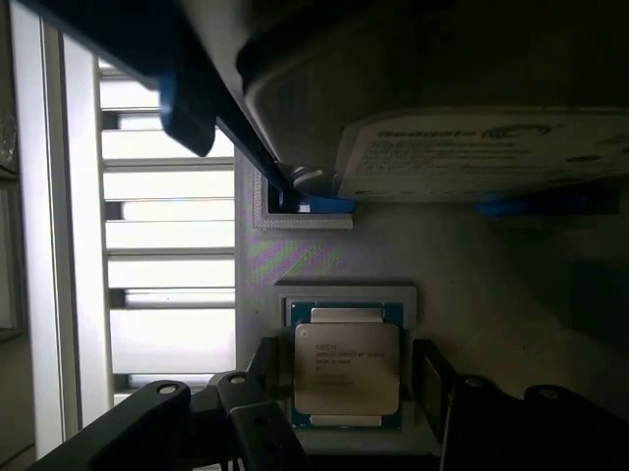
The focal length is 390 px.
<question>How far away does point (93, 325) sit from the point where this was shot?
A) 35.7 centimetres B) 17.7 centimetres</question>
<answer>B</answer>
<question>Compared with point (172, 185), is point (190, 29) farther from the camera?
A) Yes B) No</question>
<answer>B</answer>
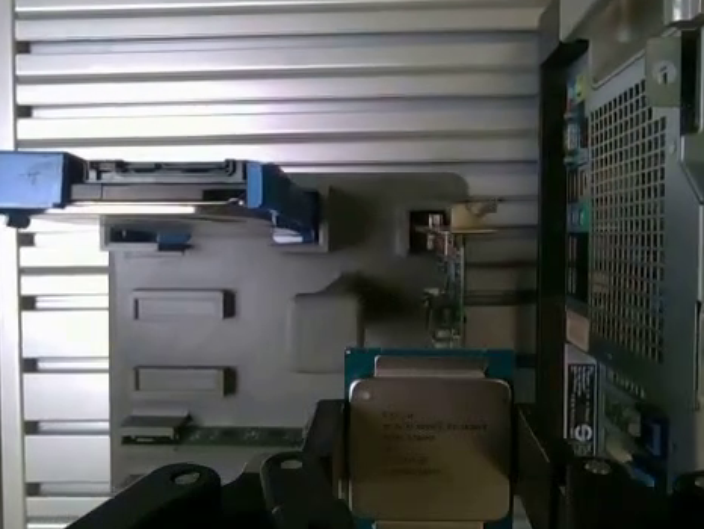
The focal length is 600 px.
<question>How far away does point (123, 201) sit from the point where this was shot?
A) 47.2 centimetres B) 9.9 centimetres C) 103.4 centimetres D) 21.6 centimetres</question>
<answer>D</answer>
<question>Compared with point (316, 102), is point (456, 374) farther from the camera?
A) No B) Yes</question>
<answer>A</answer>
